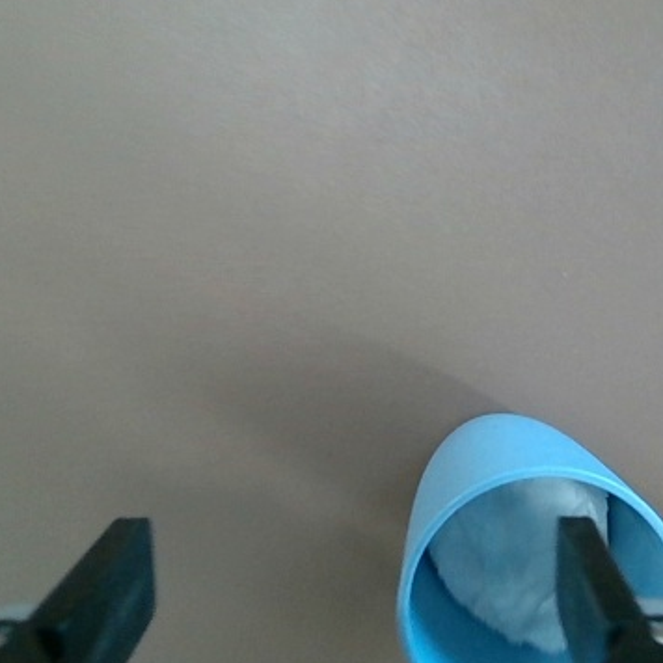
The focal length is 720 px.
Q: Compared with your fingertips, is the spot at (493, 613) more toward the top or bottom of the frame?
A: Bottom
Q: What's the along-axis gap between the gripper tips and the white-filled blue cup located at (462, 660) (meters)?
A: Around 0.051 m
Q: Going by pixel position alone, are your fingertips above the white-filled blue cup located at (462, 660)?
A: Yes
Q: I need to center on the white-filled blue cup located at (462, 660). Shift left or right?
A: Right
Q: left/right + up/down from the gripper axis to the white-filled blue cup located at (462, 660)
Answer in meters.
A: Right 0.029 m / down 0.064 m
